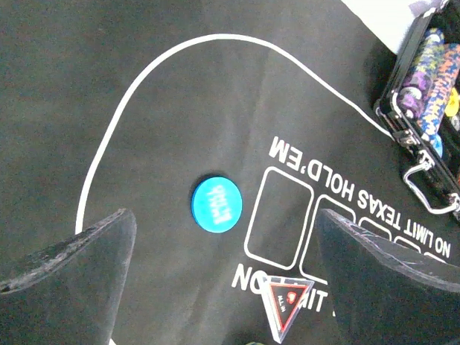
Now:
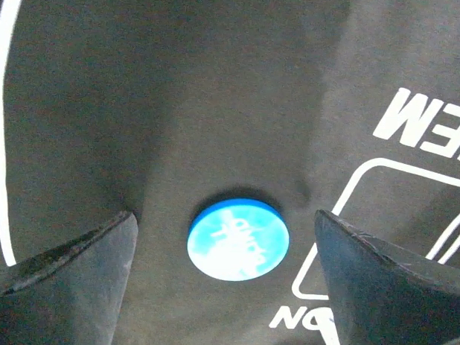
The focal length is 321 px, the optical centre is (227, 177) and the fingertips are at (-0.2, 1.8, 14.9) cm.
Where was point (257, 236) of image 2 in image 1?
[227, 199]
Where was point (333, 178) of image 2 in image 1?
[256, 173]
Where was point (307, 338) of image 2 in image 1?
[253, 303]
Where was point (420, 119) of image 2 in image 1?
[283, 151]
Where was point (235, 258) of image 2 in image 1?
[217, 213]
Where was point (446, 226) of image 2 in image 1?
[306, 209]
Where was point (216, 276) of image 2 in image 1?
[206, 228]
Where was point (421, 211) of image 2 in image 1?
[294, 197]
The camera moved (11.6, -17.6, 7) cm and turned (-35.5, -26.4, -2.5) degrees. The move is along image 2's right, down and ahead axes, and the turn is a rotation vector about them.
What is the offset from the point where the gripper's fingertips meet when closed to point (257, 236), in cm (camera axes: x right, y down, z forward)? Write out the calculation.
Match in image 1: (227, 199)
Lens distortion: small
Without the rotation = (227, 199) rotated by (35.5, 26.4, 2.5) degrees = (412, -33)
Parallax in y = -33 - 236 = -269 px
Pixels from centre = -33 - 177 = -210 px
Depth = (focal length * move down - pixels from centre * move ahead) / parallax = (321 * (-17.6) - (-210) * 7) / (-269) = (-5649.6 - (-1470)) / (-269) = -4179.6 / (-269) = 15.5 cm
Right of the camera = (x - centre x) * depth / focal length = (257 - 227) * 15.5 / 321 = 1.4 cm
Down from the camera = (y - centre y) * depth / focal length = (236 - 177) * 15.5 / 321 = 2.8 cm
Offset = (right, down, depth) - fingertips = (1.4, 2.8, 15.5) - (-0.2, 1.8, 14.9) = (1.6, 1.0, 0.6) cm
Between the fingers? maybe
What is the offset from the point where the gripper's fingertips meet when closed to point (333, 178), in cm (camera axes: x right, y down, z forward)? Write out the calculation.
Match in image 1: (256, 173)
Lens distortion: small
Without the rotation = (256, 173) rotated by (35.5, 26.4, 2.5) degrees = (470, -83)
Parallax in y = -83 - 178 = -261 px
Pixels from centre = -83 - 177 = -260 px
Depth = (focal length * move down - pixels from centre * move ahead) / parallax = (321 * (-17.6) - (-260) * 7) / (-261) = (-5649.6 - (-1820)) / (-261) = -3829.6 / (-261) = 14.7 cm
Right of the camera = (x - centre x) * depth / focal length = (333 - 227) * 14.7 / 321 = 4.9 cm
Down from the camera = (y - centre y) * depth / focal length = (178 - 177) * 14.7 / 321 = 0.0 cm
Offset = (right, down, depth) - fingertips = (4.9, 0.0, 14.7) - (-0.2, 1.8, 14.9) = (5.1, -1.8, -0.2) cm
Between the fingers? no
